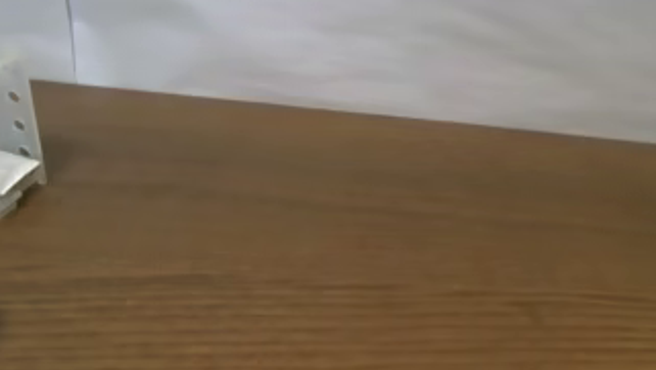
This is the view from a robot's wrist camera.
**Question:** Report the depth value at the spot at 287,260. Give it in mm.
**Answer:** about 432 millimeters

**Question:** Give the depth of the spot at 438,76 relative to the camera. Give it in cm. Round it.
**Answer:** about 62 centimeters

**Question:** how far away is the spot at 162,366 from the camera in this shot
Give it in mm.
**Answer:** about 347 millimeters

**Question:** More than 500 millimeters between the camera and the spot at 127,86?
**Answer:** yes

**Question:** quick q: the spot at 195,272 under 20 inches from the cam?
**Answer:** yes

